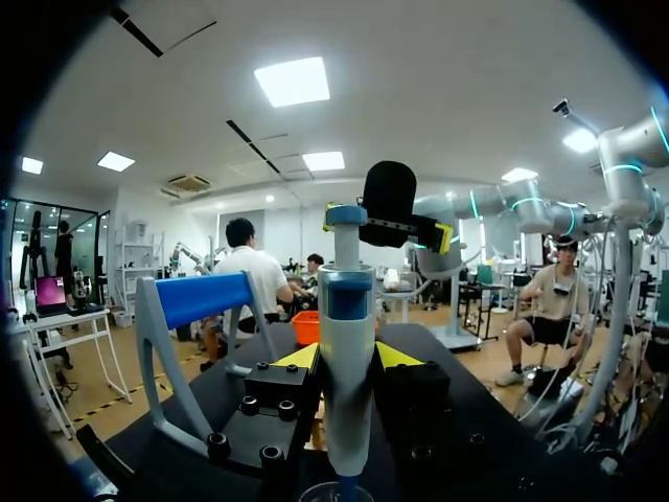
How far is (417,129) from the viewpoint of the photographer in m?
2.328

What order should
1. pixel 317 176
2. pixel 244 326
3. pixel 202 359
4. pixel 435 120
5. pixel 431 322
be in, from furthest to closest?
pixel 317 176, pixel 431 322, pixel 435 120, pixel 202 359, pixel 244 326

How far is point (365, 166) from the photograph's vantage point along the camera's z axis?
11.863 feet

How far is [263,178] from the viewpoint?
382.7 cm

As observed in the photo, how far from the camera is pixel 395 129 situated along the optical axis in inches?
93.47

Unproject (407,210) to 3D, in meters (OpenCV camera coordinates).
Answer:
(0.078, -0.065, 0.270)

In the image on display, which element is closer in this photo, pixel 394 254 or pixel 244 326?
pixel 244 326

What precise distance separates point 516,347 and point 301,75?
2851 mm

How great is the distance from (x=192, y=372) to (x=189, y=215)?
189.78 inches

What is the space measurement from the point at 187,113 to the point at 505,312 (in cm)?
575.7

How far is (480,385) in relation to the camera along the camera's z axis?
38.3 cm

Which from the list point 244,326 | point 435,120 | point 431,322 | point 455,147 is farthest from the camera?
point 431,322

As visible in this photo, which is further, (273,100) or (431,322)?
(431,322)

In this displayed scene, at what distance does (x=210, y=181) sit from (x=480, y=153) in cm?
476.1

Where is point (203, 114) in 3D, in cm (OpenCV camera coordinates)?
(-150.8, -156.4, 160.2)

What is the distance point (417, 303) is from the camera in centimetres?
486.9

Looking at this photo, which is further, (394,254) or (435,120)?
(394,254)

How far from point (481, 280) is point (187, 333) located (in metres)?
4.032

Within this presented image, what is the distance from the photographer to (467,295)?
9.874ft

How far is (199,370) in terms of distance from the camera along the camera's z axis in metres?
1.641

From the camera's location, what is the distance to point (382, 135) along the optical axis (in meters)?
2.555

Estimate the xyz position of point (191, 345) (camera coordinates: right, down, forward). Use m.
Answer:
(-1.974, 1.077, 2.207)

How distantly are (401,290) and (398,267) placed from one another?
3.579 meters
